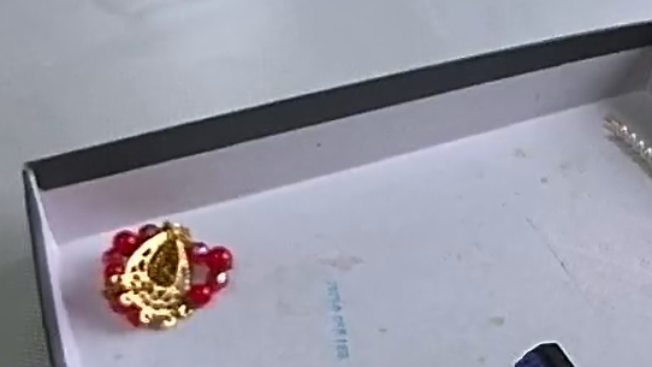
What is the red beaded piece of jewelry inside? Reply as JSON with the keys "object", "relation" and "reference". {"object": "red and gold beaded jewelry", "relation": "in", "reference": "shallow box with a white inside and dark outer edge"}
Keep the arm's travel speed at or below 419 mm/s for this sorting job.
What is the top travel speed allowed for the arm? 419 mm/s
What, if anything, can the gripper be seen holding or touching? Nothing that can be seen
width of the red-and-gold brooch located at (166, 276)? 1.7 inches
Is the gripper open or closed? Can't tell from this view
